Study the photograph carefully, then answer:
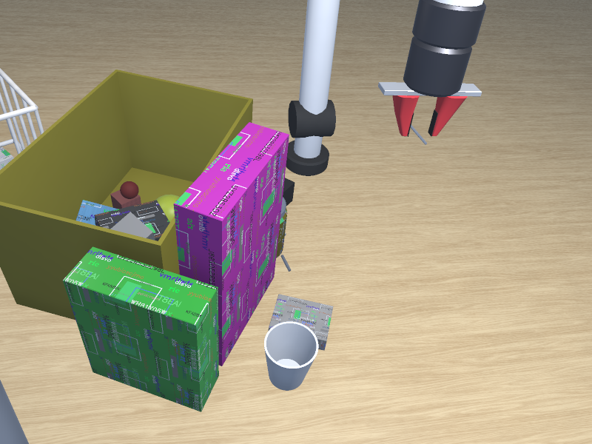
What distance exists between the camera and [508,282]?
0.936 meters

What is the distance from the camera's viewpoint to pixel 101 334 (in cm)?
64.3

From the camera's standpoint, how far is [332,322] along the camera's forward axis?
831mm

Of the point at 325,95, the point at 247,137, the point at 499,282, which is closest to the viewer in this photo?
the point at 247,137

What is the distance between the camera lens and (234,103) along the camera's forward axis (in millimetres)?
903

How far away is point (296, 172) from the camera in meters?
1.103

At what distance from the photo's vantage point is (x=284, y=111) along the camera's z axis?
129.5cm

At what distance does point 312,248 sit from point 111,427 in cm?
45.0

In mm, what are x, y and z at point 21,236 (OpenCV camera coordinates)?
(-366, 19, 676)

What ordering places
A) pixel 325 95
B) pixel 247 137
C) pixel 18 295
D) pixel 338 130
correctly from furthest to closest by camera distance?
pixel 338 130, pixel 325 95, pixel 18 295, pixel 247 137

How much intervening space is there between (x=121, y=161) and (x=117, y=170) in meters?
0.022

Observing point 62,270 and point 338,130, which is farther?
point 338,130

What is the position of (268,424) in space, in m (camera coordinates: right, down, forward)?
(-0.037, 0.277, 0.696)

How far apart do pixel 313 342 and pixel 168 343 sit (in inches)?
8.26

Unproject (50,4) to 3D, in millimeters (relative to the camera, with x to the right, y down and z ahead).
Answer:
(-785, -695, 1626)

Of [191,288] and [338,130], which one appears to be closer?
[191,288]

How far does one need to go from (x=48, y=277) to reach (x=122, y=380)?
7.14 inches

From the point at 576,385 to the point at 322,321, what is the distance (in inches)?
16.03

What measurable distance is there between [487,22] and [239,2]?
921 mm

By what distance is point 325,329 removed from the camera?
0.786 m

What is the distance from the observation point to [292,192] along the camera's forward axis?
1.025m

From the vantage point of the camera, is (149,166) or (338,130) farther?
(338,130)

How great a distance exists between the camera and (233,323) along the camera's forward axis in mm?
733
